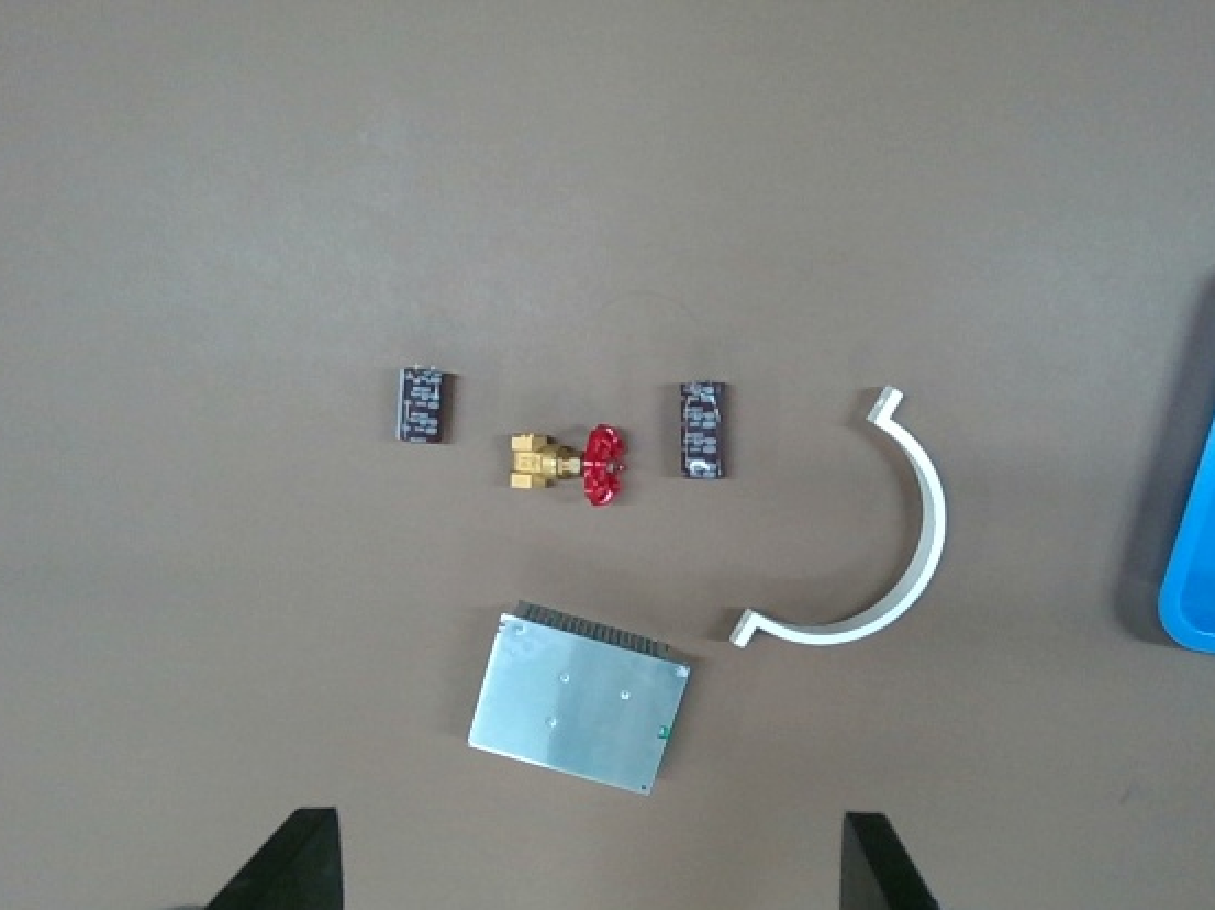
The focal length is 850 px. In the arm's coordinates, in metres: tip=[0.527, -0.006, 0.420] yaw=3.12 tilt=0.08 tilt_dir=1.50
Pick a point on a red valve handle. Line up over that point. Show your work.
Red valve handle: pixel (605, 449)
Spot straight below the gripper: (631, 524)
Error right in the image: about -0.014 m
Error up in the image: about 0.055 m
Image right, in the arm's axes = (cos(yaw), sin(yaw)) = (cos(3.12), sin(3.12)) = (-1.000, 0.022)
Image up, in the arm's axes = (-sin(yaw), cos(yaw)) = (-0.022, -1.000)
Move = error right * image right + error up * image up = -0.014 * (-1.000, 0.022) + 0.055 * (-0.022, -1.000) = (0.013, -0.055) m
Goal = tip + move = (0.527, -0.006) + (0.013, -0.055) = (0.540, -0.061) m
Distance to move = sqrt(0.013^2 + (-0.055)^2) = 0.057 m
Lined up to begin with (within 0.02 m)? 0.057 >= 0.02, so no
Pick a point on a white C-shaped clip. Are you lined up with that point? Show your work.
White C-shaped clip: pixel (904, 594)
Spot straight below the gripper: (631, 524)
Error right in the image: about 0.182 m
Error up in the image: about -0.047 m
Image right, in the arm's axes = (cos(yaw), sin(yaw)) = (cos(3.12), sin(3.12)) = (-1.000, 0.022)
Image up, in the arm's axes = (-sin(yaw), cos(yaw)) = (-0.022, -1.000)
Move = error right * image right + error up * image up = 0.182 * (-1.000, 0.022) + (-0.047) * (-0.022, -1.000) = (-0.181, 0.051) m
Goal = tip + move = (0.527, -0.006) + (-0.181, 0.051) = (0.346, 0.045) m
Distance to move = sqrt((-0.181)^2 + 0.051^2) = 0.188 m
Lined up (within 0.02 m)? 0.188 >= 0.02, so no
